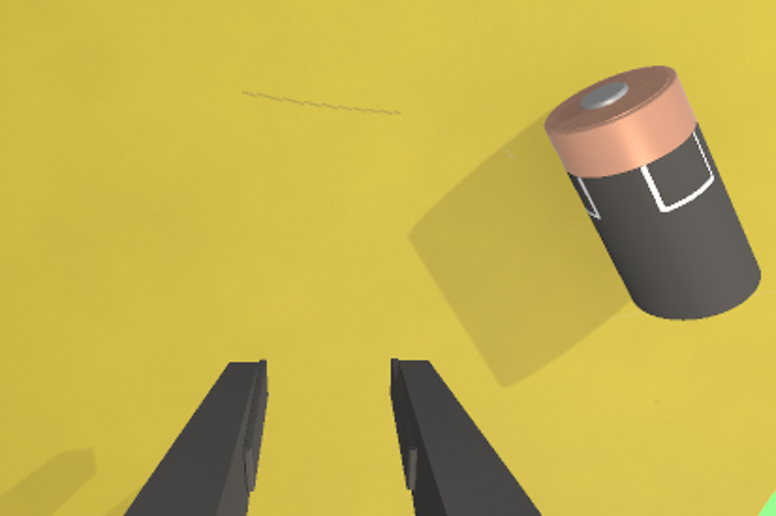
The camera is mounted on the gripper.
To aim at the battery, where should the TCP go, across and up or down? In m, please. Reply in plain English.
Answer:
Translate 0.06 m to the right and 0.04 m up.
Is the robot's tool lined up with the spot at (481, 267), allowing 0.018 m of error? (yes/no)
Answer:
No.
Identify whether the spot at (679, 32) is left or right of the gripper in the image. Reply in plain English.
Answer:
I'd say right.
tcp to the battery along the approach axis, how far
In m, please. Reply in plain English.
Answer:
0.01 m along the approach axis.
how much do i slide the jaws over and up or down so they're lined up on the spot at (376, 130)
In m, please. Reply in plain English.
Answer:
0.01 m to the right and 0.04 m up to line up with the spot at (376, 130).
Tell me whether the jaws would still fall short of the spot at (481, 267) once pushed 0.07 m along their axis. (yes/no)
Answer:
No.
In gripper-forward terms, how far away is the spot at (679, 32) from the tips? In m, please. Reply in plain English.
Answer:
The spot at (679, 32): 0.04 m.
